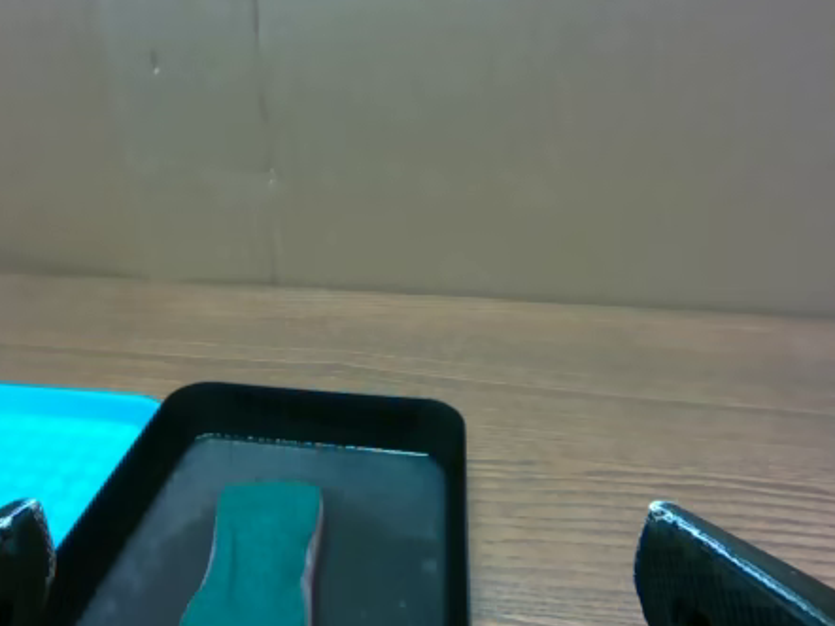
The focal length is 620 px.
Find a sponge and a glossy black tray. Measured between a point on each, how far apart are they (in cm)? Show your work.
Sponge: at (252, 604), depth ~ 26.5 cm
Glossy black tray: at (373, 447), depth ~ 39.7 cm
Gap across the image ~ 7.1 cm
Depth gap = 39.7 - 26.5 = 13.2 cm
Distance = sqrt(gap across the image**2 + depth gap**2) = sqrt(7.1**2 + 13.2**2) = 15.0 cm
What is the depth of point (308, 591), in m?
0.275
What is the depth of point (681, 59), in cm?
48.9
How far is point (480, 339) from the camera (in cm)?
54.2
